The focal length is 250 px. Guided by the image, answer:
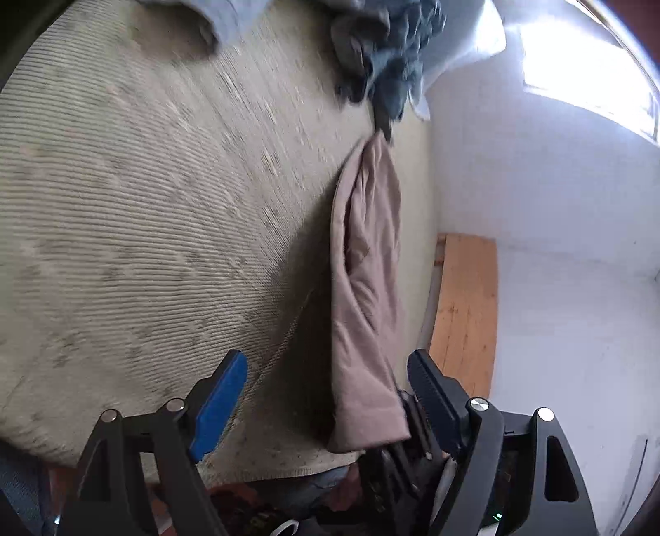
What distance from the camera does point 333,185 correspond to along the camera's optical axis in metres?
0.277

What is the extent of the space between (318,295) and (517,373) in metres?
1.454

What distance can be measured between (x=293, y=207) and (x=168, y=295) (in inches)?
5.36

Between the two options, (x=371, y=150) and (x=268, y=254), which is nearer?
(x=268, y=254)

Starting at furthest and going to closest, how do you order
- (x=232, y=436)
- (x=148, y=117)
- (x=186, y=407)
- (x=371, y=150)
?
1. (x=371, y=150)
2. (x=232, y=436)
3. (x=148, y=117)
4. (x=186, y=407)

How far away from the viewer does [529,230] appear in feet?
4.444

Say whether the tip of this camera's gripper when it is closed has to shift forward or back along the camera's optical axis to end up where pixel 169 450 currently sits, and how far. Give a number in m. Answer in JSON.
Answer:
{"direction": "back", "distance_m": 0.086}

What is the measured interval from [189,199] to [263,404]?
0.185m

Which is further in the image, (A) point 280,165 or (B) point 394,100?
(B) point 394,100

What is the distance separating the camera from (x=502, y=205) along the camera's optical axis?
1331 mm

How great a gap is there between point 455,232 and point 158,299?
193.7 cm

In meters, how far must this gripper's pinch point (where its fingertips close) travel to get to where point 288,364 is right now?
0.128

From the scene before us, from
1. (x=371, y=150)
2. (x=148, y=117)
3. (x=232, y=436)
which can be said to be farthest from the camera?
(x=371, y=150)

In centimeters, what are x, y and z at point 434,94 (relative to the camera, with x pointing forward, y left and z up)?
(96.8, -57.6, 100.8)

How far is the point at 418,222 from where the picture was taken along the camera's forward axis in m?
0.846

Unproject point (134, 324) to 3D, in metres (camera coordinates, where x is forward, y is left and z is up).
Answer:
(0.110, 0.106, -0.022)

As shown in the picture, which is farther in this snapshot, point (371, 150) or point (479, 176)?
point (479, 176)

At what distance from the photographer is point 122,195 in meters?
0.093

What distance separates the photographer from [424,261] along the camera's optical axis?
1.062 m

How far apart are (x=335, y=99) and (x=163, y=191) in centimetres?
25.1

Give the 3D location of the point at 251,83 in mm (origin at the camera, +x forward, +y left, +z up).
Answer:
(146, 58, 158)

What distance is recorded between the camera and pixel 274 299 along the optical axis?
8.50 inches

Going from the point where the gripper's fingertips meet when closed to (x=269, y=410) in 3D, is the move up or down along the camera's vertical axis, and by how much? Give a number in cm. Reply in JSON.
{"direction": "down", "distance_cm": 8.8}

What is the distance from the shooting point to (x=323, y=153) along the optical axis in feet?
0.822

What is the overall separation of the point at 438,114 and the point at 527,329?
1376 mm

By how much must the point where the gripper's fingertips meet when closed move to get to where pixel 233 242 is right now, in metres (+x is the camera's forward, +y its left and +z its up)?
(0.038, 0.065, 0.064)

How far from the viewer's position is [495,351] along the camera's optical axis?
1138 millimetres
